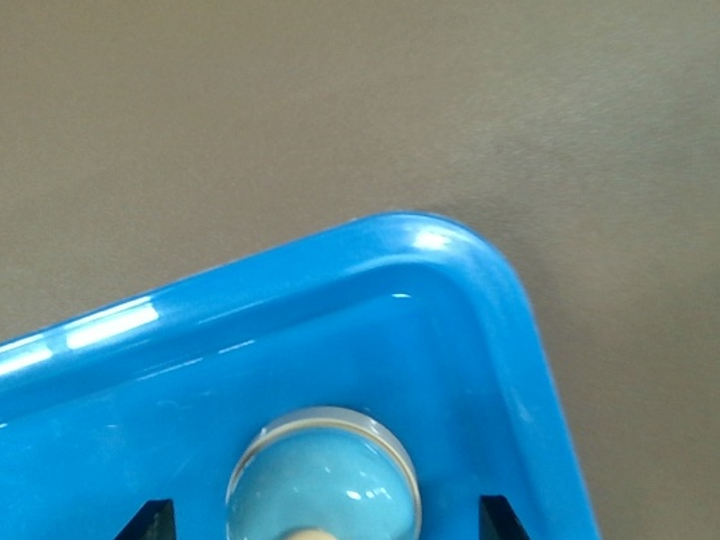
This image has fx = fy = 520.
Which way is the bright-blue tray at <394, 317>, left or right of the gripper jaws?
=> right
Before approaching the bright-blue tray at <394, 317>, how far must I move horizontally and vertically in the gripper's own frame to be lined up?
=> 0.022 m right and 0.059 m up
